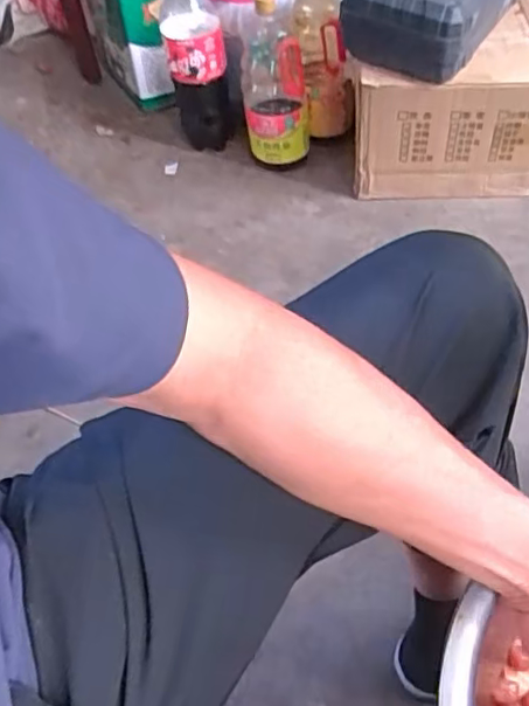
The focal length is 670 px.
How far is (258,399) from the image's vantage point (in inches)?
12.27

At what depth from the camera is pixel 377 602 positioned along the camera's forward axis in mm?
733

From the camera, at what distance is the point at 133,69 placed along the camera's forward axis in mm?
1378

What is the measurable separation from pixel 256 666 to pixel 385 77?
82.8 cm

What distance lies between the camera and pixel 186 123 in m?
1.339

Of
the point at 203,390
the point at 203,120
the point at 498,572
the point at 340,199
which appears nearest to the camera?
the point at 203,390

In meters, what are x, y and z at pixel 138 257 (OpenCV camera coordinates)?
(-0.048, -0.037, 0.271)

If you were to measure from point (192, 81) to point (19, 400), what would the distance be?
3.629 feet

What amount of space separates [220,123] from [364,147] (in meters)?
0.331

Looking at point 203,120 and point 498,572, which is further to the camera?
point 203,120

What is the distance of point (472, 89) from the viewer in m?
0.995

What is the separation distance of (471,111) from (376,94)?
0.148m

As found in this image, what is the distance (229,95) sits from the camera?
1.282 meters

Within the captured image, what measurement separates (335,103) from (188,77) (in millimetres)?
263

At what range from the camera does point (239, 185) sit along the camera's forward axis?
4.167ft

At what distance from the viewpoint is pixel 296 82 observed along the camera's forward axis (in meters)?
1.205

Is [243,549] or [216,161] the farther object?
[216,161]

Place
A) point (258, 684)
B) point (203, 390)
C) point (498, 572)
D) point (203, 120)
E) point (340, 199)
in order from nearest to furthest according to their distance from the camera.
point (203, 390) → point (498, 572) → point (258, 684) → point (340, 199) → point (203, 120)

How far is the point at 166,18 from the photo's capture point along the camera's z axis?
1.178m

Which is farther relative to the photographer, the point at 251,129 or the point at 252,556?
the point at 251,129

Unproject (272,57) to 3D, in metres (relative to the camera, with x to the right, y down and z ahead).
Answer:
(0.018, -0.506, 1.184)

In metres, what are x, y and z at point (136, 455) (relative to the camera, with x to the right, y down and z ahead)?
(-0.073, 0.060, 0.396)

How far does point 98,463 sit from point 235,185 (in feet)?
3.119
